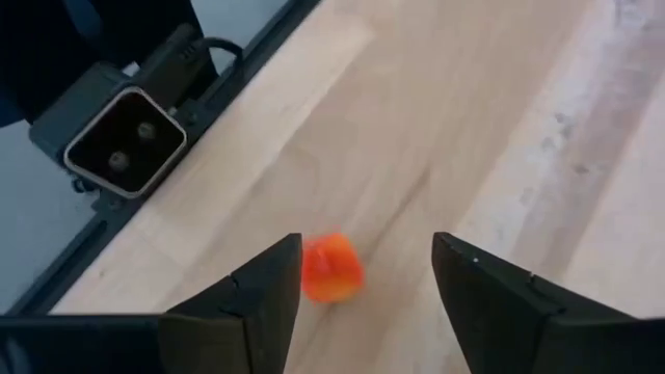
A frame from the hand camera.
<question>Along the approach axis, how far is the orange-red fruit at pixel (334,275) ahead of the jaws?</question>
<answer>about 11mm</answer>
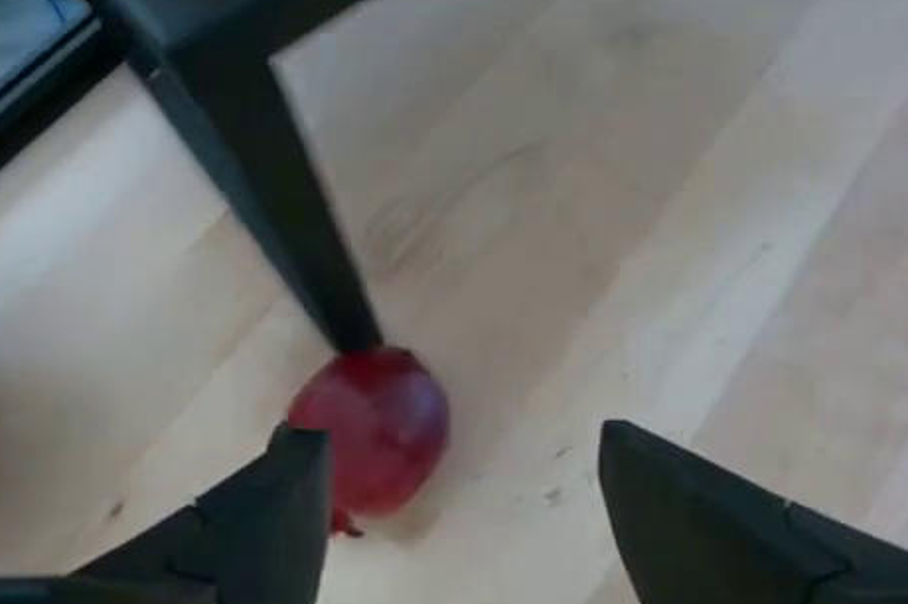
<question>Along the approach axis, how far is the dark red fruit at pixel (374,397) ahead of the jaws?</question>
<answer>about 57mm</answer>
